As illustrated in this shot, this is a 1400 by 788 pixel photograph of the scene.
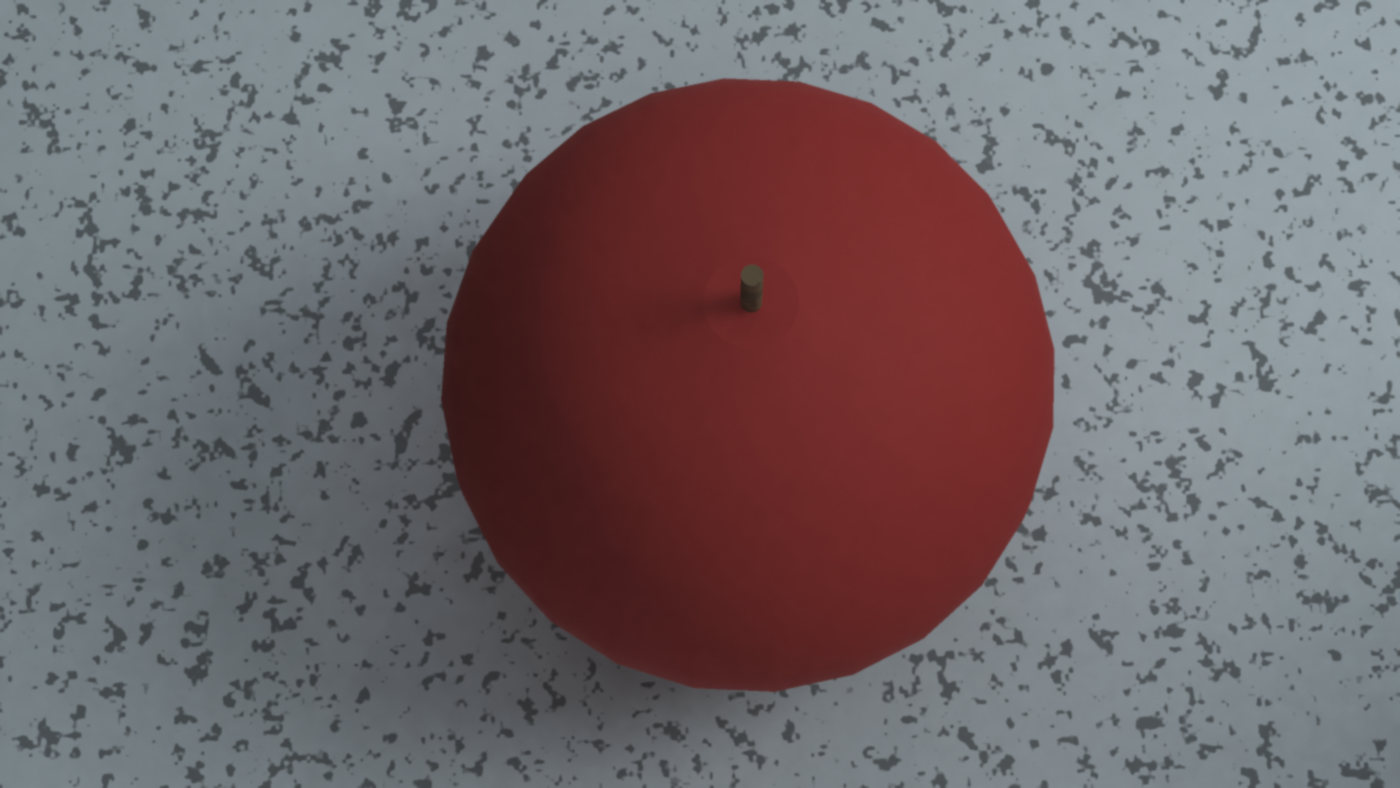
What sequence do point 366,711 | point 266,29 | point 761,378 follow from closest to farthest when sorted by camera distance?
1. point 761,378
2. point 366,711
3. point 266,29

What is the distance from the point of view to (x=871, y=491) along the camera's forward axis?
35.0cm

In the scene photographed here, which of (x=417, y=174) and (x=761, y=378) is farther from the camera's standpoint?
(x=417, y=174)

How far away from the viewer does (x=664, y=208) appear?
1.163ft

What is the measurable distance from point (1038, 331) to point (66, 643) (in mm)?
139

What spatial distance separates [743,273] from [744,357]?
0.01 meters

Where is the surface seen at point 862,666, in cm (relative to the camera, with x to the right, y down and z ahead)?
(2.0, 3.4, 37.5)

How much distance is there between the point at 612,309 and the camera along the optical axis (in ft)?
1.15

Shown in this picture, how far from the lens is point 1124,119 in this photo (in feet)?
1.41

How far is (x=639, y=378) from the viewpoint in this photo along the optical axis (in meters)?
0.35

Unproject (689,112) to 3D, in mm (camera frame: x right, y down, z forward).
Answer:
(-1, -34, 366)

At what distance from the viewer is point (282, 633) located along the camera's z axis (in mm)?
411

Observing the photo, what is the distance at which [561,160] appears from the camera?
14.56 inches

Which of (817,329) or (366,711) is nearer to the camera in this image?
(817,329)

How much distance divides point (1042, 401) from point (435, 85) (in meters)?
0.11

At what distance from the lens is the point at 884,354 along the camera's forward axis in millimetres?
350

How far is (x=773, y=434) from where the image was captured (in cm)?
34.7

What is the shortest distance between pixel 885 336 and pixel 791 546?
0.03 m

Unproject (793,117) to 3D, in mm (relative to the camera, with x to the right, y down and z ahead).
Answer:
(11, -33, 364)

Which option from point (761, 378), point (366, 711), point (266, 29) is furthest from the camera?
point (266, 29)

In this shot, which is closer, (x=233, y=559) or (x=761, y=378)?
(x=761, y=378)

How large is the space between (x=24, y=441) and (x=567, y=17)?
9.7 centimetres

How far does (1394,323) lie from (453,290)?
0.13 meters
